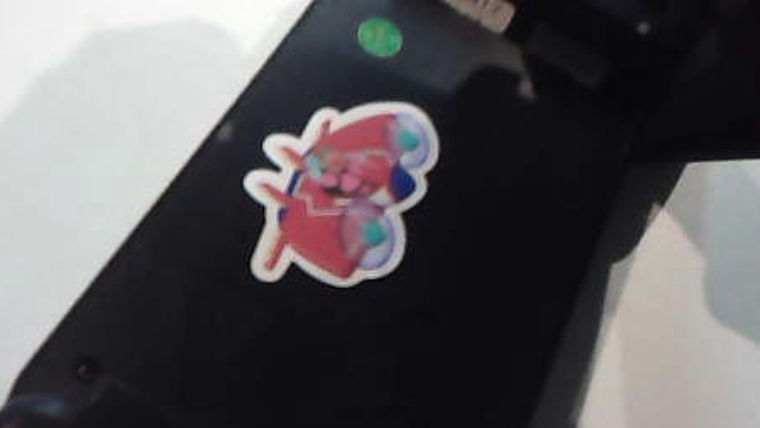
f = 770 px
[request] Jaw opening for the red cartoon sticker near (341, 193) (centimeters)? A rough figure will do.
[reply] Somewhere near 4 centimeters.
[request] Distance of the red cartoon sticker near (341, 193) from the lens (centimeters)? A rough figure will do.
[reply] It's 15 centimeters away.
